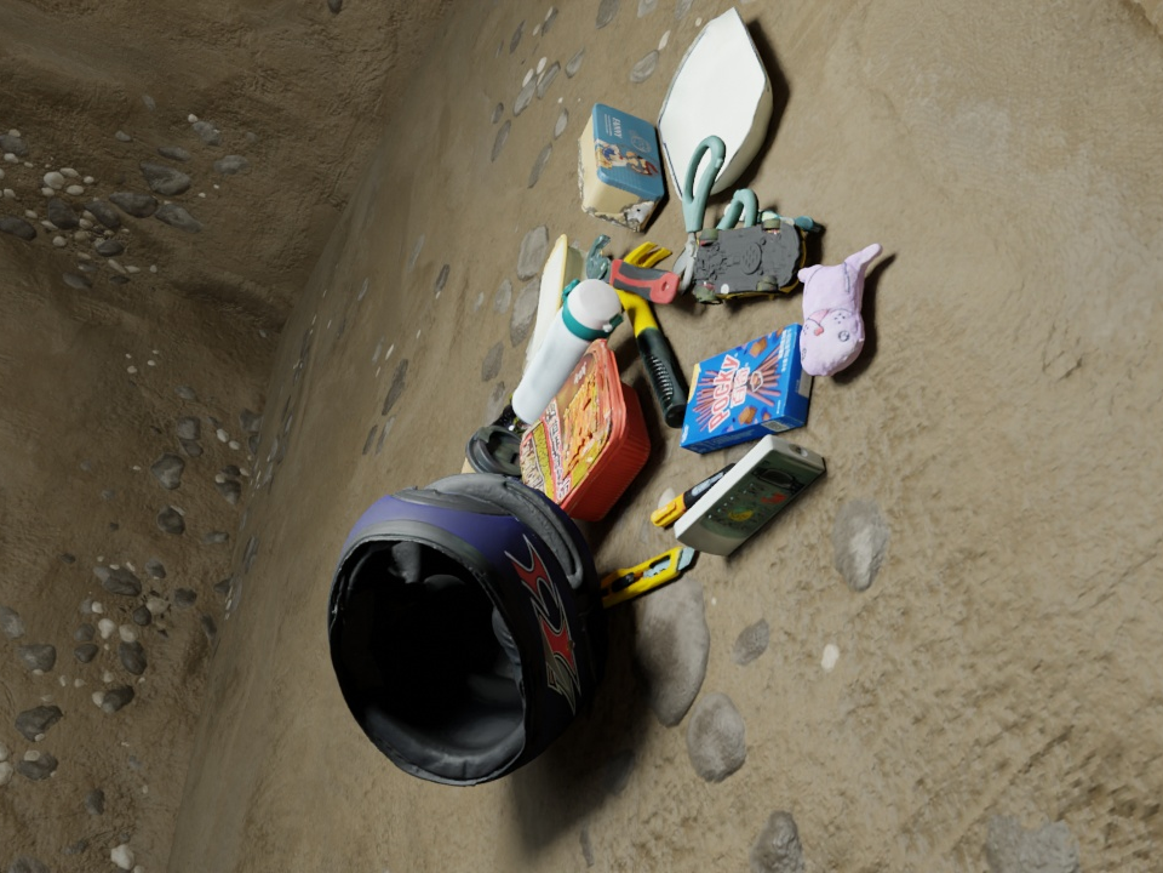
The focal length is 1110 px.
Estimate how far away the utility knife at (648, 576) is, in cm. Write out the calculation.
Edge pixels: (600, 593), (697, 556)
Physical size across the line of sight ~ 9.8 cm
Apparent size = sqrt((697 - 600)**2 + (593 - 556)**2) = 104 px
Depth = focal length * physical size / apparent size = 1110 * 9.8 / 104 = 104.6 cm
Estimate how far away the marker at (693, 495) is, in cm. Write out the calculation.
Edge pixels: (655, 526), (731, 463)
Physical size across the line of sight ~ 9.0 cm
Apparent size = sqrt((731 - 655)**2 + (526 - 463)**2) = 99 px
Depth = focal length * physical size / apparent size = 1110 * 9.0 / 99 = 100.9 cm
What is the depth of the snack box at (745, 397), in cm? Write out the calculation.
Edge pixels: (685, 416), (813, 379)
Physical size across the line of sight ~ 11.7 cm
Apparent size = sqrt((813 - 685)**2 + (416 - 379)**2) = 133 px
Depth = focal length * physical size / apparent size = 1110 * 11.7 / 133 = 97.6 cm
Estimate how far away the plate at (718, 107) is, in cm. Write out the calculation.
Edge pixels: (743, 21), (676, 196)
Physical size across the line of sight ~ 20.5 cm
Apparent size = sqrt((743 - 676)**2 + (196 - 21)**2) = 187 px
Depth = focal length * physical size / apparent size = 1110 * 20.5 / 187 = 121.7 cm
